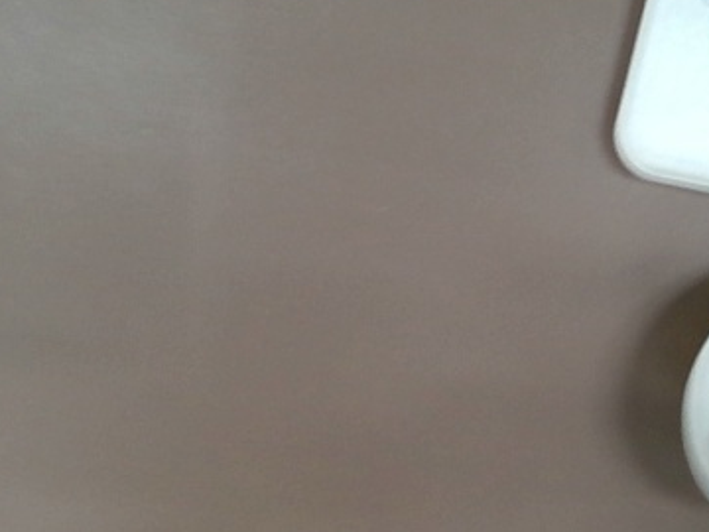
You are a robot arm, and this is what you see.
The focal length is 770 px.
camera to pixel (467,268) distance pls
about 561 millimeters
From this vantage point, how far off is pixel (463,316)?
about 567 millimeters
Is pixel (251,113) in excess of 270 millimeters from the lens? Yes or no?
yes
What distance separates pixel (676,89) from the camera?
about 534 millimeters
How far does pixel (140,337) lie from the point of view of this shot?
about 572 millimeters
